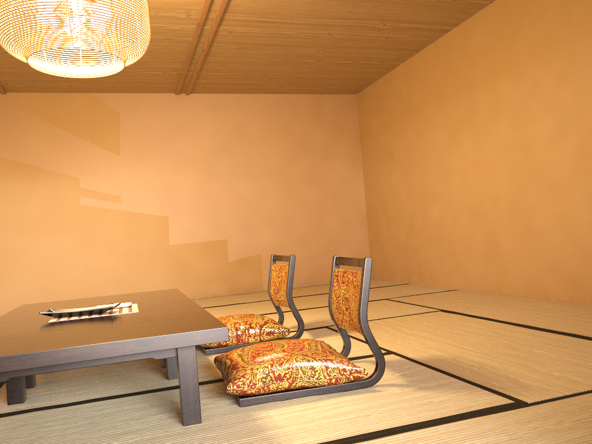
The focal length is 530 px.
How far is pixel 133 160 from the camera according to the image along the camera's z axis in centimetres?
622

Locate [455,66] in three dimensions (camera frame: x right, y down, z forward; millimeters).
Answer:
(1518, -1478, 5051)

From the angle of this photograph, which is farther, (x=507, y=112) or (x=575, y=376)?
(x=507, y=112)

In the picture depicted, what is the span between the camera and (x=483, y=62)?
15.3 ft

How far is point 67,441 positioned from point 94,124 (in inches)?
193

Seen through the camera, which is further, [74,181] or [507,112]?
[74,181]

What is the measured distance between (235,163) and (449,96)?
2700mm

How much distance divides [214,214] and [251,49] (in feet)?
7.01

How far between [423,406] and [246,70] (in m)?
4.61

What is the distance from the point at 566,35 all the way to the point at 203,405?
3534 mm

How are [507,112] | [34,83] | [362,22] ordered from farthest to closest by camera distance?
[34,83] → [362,22] → [507,112]

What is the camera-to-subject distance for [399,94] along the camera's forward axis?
6.08 metres

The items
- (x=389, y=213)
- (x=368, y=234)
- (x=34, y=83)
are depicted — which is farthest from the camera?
(x=368, y=234)

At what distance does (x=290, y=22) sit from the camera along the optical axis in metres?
4.58

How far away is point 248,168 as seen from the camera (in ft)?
21.8

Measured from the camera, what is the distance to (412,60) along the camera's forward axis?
5.77 metres

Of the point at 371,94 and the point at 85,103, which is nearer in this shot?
the point at 85,103

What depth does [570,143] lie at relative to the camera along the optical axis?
3836mm

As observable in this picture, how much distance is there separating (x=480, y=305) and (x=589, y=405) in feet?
7.90

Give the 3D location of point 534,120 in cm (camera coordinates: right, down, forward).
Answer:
(186, -79, 415)

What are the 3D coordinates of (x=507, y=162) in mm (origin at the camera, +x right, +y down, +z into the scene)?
(1779, -504, 4469)

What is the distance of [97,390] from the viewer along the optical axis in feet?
8.19

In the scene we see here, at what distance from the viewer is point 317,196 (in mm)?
6904
